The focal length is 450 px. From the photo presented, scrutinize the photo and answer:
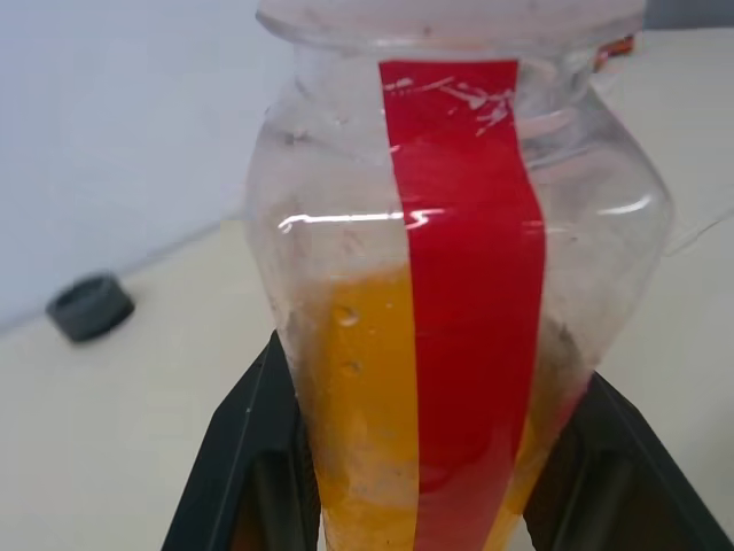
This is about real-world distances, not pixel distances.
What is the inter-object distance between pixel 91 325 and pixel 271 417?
0.379m

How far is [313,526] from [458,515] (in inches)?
0.85

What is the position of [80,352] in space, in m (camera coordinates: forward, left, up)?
(0.372, 0.236, -0.060)

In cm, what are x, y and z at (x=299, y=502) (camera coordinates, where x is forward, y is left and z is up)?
(6.3, 0.9, -3.1)

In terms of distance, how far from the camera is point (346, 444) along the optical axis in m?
0.063

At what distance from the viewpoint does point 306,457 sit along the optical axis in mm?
65

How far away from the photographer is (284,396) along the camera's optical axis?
66 mm

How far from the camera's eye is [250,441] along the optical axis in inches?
2.33

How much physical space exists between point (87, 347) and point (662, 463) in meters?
0.417

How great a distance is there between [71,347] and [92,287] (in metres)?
0.053

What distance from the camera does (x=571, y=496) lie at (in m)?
0.064

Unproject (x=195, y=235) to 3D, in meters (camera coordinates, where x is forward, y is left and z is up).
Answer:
(0.492, 0.185, 0.048)

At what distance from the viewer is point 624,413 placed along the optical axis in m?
0.069

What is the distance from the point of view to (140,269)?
46.4 cm

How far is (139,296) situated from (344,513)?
408 mm

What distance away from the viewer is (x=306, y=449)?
0.065m

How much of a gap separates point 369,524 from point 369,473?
1.1 centimetres

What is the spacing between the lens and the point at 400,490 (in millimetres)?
64
